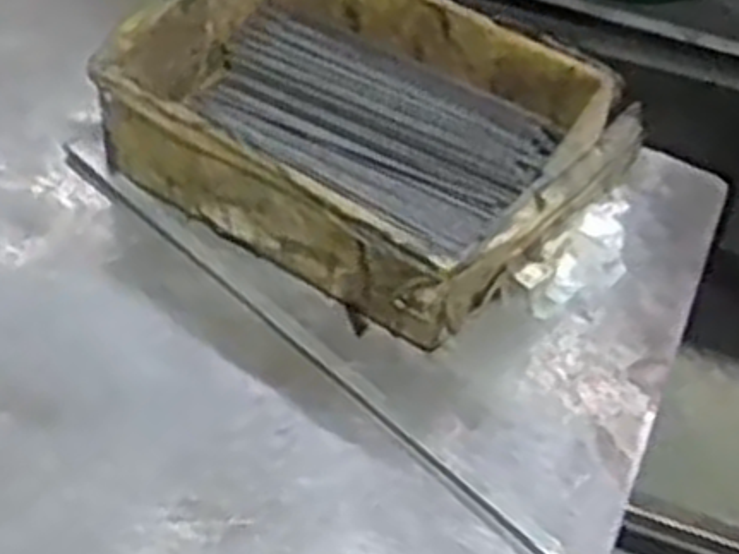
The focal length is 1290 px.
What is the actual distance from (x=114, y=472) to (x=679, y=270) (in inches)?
13.15

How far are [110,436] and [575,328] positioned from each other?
24.9cm

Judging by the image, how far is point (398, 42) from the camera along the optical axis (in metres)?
0.77

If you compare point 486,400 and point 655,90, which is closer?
point 486,400

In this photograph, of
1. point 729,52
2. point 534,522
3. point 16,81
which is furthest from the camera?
point 729,52

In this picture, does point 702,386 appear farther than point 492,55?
Yes

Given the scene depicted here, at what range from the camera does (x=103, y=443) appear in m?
0.62

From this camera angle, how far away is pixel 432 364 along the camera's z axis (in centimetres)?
66.1

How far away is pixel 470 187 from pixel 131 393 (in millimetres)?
224

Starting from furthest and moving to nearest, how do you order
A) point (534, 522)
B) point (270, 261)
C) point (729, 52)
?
point (729, 52)
point (270, 261)
point (534, 522)

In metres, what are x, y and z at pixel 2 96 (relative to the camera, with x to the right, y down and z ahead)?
(-0.221, -0.109, 0.768)

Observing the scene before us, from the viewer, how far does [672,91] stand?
1869mm

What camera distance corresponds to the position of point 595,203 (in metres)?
0.71

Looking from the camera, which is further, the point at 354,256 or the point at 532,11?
the point at 532,11

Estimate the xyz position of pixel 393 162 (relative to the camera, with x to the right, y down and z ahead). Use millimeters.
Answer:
(13, -65, 730)

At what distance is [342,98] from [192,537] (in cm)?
28.5

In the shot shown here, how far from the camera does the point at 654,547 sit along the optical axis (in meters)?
1.38

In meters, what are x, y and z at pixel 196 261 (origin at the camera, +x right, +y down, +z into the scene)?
(-0.093, -0.008, 0.691)

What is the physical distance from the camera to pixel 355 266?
64.6 cm

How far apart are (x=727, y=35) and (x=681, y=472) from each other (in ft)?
1.93

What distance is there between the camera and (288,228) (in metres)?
0.67

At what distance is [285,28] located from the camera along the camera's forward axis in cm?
79.1

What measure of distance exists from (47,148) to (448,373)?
0.27m
